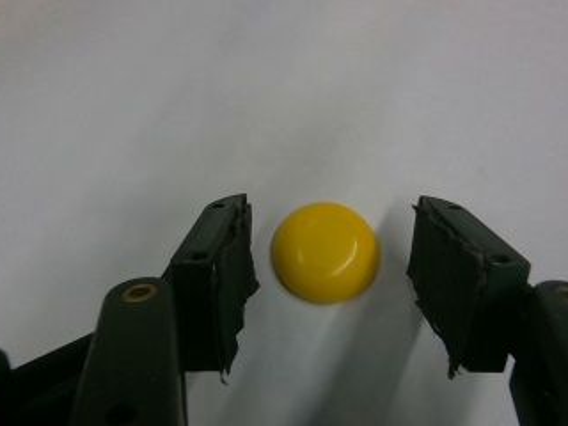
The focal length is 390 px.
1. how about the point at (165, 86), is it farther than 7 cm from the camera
Yes.
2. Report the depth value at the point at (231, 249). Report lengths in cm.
7.8 cm.
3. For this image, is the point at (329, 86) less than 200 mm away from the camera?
Yes.
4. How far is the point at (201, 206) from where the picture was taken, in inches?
4.6 in.
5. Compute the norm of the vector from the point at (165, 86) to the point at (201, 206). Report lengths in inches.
1.9 in.
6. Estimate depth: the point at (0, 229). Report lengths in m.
0.116 m.
